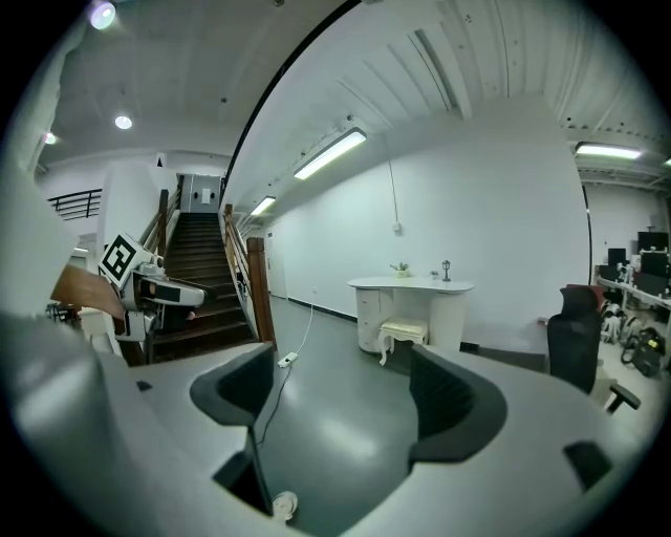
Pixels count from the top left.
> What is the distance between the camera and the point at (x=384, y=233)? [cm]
200.2 centimetres, roughly.
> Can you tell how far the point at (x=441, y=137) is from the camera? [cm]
Maybe 129.2 centimetres.
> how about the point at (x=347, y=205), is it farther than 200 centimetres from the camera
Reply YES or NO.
YES.
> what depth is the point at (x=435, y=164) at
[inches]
I'd say 55.8 inches.
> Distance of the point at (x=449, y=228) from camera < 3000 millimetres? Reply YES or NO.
YES.
